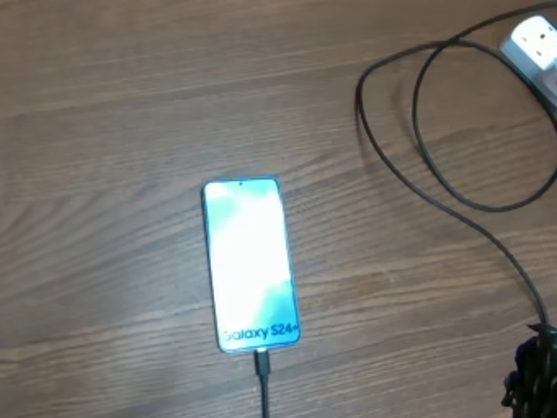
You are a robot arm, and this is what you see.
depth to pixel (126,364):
45.3 centimeters
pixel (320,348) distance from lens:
50.2 centimeters
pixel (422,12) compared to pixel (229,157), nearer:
pixel (229,157)
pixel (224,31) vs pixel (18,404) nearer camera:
pixel (18,404)
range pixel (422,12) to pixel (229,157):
30.3 centimeters
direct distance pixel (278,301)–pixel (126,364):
14.6 centimeters
